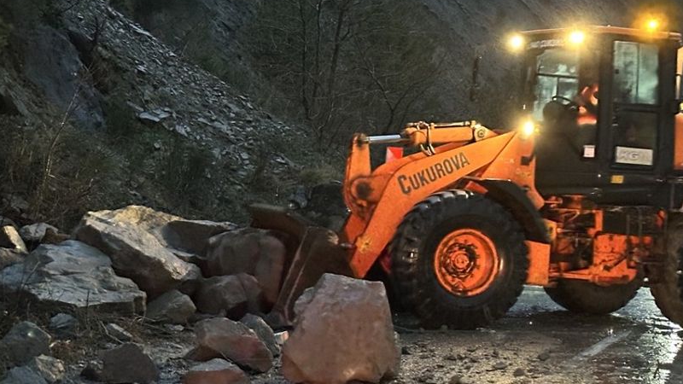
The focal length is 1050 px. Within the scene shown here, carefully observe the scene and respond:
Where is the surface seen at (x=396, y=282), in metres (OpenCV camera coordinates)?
(0.51, 0.84, 9.72)

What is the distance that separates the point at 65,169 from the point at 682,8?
6882 centimetres

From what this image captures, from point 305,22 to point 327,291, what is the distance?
70.5 ft

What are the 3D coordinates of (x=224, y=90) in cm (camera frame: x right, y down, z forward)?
(-253, -219, 2241)

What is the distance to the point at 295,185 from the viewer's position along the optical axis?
18.8 meters

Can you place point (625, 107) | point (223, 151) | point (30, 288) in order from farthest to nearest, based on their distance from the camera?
point (223, 151)
point (625, 107)
point (30, 288)

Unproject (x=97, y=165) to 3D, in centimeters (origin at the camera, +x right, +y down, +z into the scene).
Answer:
(-349, -37, 1483)

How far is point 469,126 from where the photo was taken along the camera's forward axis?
1087 centimetres

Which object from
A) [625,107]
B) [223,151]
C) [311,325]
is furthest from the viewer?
[223,151]

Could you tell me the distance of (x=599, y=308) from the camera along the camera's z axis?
39.7 ft

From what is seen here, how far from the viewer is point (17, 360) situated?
7045mm

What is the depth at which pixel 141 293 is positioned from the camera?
29.7ft

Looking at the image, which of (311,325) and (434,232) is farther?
(434,232)

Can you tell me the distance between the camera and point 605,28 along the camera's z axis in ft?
35.2

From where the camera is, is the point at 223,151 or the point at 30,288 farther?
the point at 223,151

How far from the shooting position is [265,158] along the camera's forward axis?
1948cm

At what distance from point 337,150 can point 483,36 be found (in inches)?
1076

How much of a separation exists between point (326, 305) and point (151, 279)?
3.04 m

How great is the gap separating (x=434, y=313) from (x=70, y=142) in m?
7.32

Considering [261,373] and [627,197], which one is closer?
[261,373]

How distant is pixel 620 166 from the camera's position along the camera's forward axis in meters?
11.1

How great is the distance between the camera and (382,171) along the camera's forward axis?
1019 centimetres

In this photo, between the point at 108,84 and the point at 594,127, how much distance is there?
11072 mm
